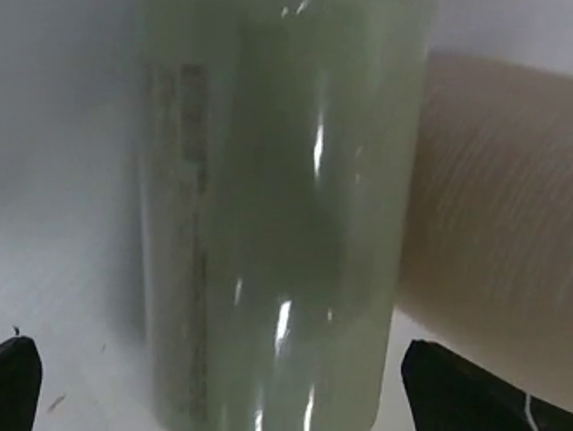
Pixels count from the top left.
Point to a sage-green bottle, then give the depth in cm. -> (x=266, y=284), 15.6 cm
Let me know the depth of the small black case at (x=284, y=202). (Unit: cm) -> not visible
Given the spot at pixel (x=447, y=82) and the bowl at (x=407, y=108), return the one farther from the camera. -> not in frame
